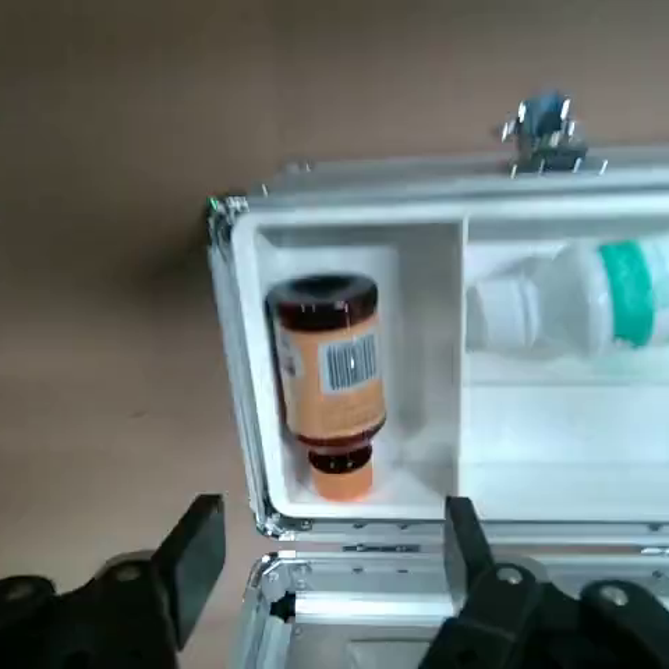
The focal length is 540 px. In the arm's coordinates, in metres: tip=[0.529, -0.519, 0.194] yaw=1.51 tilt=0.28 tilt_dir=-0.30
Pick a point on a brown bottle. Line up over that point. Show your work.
Brown bottle: pixel (324, 314)
Spot straight below the gripper: (360, 394)
Offset right in the image ≈ -0.013 m
Offset up in the image ≈ 0.036 m
Image right, in the arm's axes = (cos(yaw), sin(yaw)) = (cos(1.51), sin(1.51)) = (0.061, 0.998)
Image up, in the arm's axes = (-sin(yaw), cos(yaw)) = (-0.998, 0.061)
Move = offset right · image right + offset up · image up = -0.013 · (0.061, 0.998) + 0.036 · (-0.998, 0.061) = (-0.037, -0.011) m
New position = tip + move = (0.529, -0.519) + (-0.037, -0.011) = (0.492, -0.530) m
Length of the move = √((-0.037)² + (-0.011)²) = 0.039 m
Lined up to begin with (within 0.02 m)? 0.039 ≥ 0.02, so no
